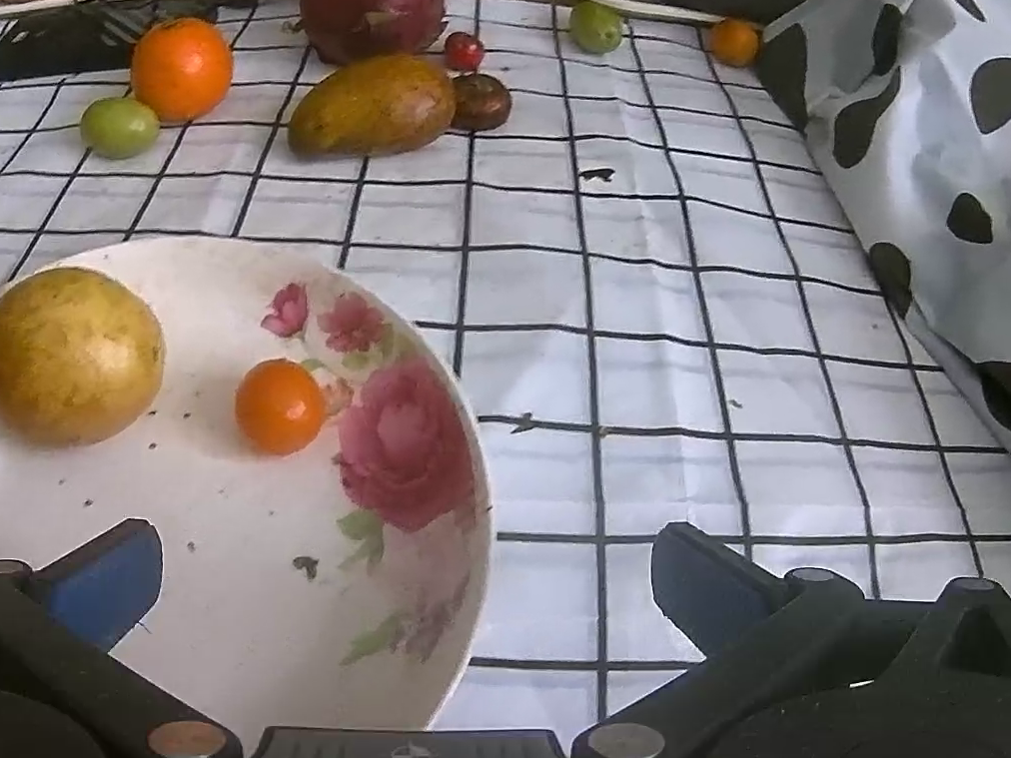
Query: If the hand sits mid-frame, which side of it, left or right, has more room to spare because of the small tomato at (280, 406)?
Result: Right.
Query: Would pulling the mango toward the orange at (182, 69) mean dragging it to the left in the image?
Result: Yes.
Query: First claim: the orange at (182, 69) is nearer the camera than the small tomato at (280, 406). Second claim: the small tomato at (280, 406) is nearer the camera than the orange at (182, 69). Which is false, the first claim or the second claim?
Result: The first claim.
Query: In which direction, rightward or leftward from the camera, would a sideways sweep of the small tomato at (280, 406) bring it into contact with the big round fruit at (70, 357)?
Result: Leftward.
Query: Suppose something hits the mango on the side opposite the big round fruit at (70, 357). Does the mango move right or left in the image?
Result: Left.
